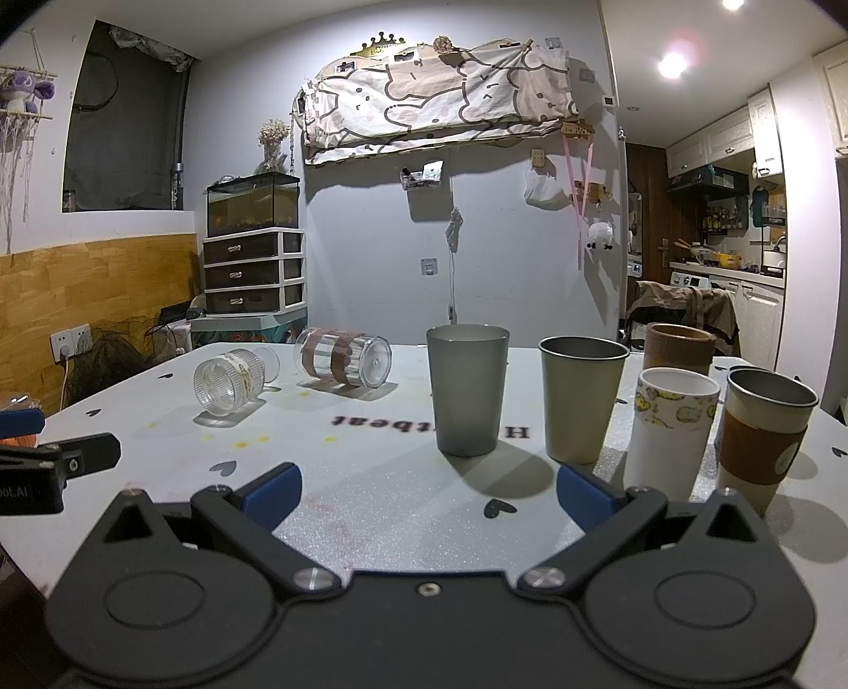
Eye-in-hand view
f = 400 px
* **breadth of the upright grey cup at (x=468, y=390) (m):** 0.07
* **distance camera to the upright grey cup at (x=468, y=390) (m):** 0.35
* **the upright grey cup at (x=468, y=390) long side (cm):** 13
